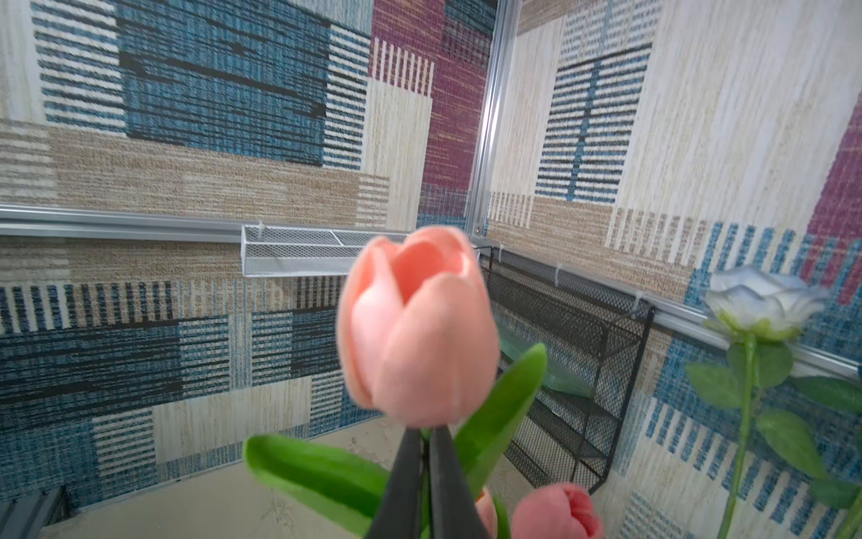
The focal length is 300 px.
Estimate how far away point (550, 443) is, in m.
0.578
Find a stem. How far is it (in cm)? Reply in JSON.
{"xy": [749, 337], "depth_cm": 27.2}
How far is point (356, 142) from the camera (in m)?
0.564
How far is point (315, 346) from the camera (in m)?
0.631
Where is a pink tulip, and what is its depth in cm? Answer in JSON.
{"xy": [555, 511], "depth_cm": 13.6}
